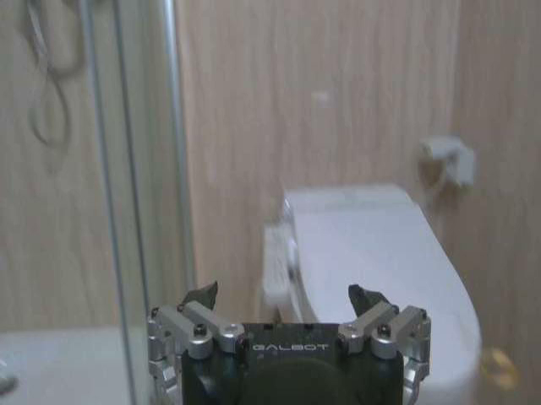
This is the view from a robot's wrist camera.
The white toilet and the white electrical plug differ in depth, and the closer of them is the white toilet.
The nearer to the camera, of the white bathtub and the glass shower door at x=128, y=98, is the glass shower door.
